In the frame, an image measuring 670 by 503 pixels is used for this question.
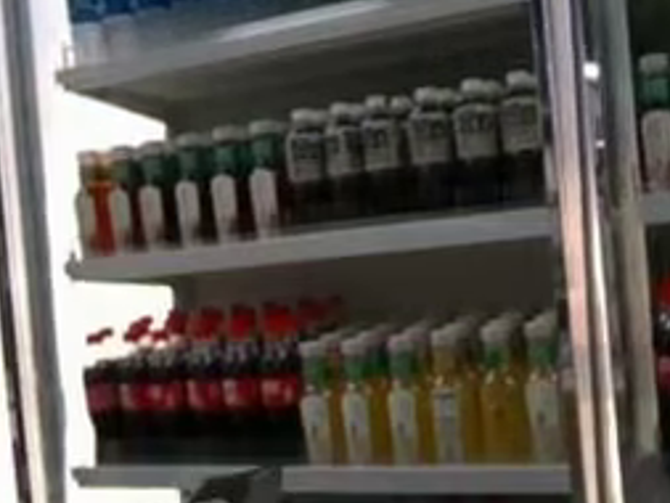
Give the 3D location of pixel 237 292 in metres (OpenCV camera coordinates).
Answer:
(-0.191, 0.084, 1.799)

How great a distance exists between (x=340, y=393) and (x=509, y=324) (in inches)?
11.12

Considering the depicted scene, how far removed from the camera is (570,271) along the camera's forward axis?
3.516 ft

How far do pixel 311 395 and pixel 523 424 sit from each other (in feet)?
1.105

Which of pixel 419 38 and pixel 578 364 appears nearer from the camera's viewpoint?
pixel 578 364

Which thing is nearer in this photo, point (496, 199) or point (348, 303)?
point (496, 199)

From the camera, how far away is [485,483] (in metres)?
1.220

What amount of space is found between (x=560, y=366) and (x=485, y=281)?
0.464m

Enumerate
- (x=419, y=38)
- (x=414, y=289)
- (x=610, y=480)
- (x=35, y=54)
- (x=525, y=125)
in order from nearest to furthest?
(x=610, y=480)
(x=525, y=125)
(x=419, y=38)
(x=414, y=289)
(x=35, y=54)

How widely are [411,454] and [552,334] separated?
0.908ft

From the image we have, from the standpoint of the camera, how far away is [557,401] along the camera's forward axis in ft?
3.894

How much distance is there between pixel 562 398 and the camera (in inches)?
46.64

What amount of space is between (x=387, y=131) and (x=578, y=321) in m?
0.449

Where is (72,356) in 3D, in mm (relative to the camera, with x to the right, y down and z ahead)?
(-668, 273, 2345)

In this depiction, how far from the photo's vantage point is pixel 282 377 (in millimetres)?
1396

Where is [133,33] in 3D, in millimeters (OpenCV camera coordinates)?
(-342, -376, 1585)

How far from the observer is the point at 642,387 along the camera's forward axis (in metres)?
1.145

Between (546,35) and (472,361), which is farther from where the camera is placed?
(472,361)

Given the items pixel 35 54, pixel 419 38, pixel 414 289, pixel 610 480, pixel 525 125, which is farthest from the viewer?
pixel 35 54

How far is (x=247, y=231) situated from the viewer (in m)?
1.474

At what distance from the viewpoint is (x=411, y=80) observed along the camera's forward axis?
157.8 cm

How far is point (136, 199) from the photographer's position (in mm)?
1561

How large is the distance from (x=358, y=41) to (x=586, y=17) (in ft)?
1.501
